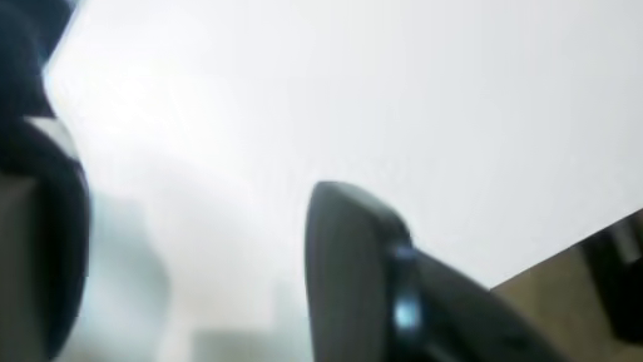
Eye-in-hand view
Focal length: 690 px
### What's the distance from my viewpoint to the spot at pixel (105, 134)? Report lengths in mm.
roughly 231 millimeters

### Could you estimate how far the spot at pixel (544, 99) is from the camera? Report lengths in mm.
roughly 289 millimeters

### distance camera the spot at pixel (68, 123)
Report lengths in mm.
roughly 227 millimeters

